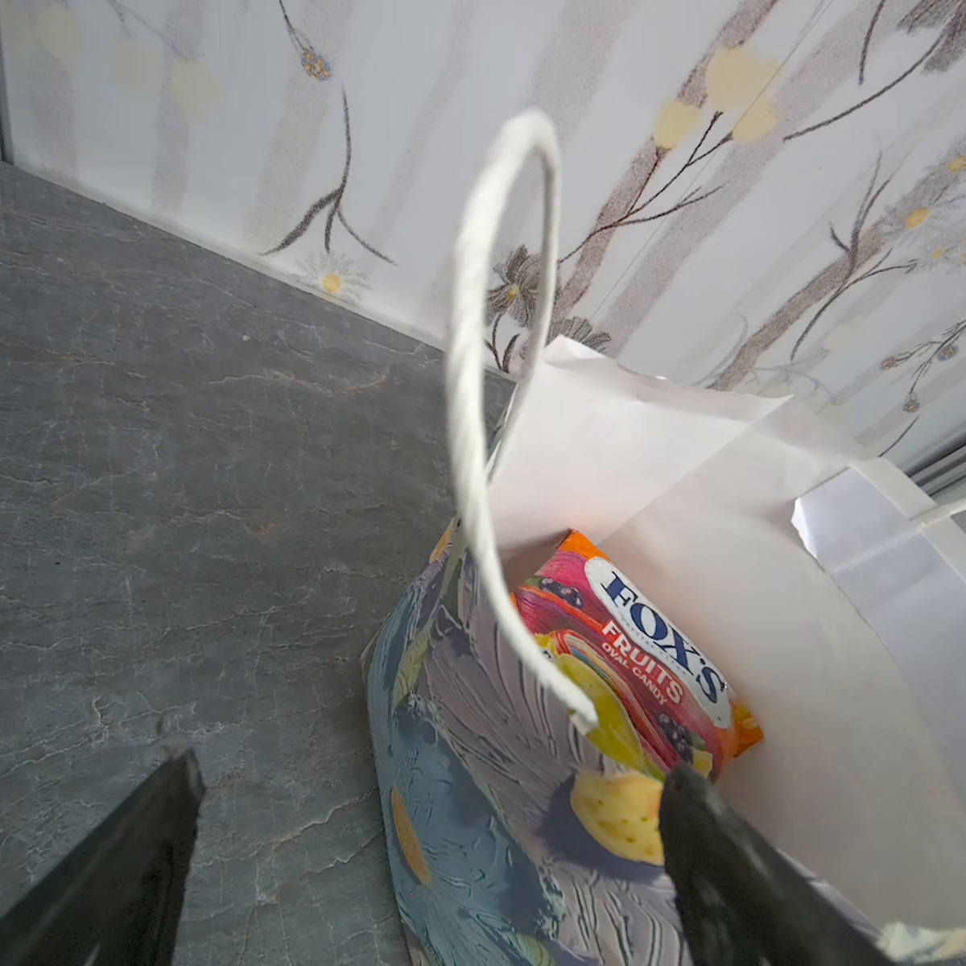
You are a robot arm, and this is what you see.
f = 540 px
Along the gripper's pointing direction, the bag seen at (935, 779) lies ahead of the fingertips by 7 cm.
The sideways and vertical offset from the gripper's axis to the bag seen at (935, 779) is 20 cm right and 10 cm down.
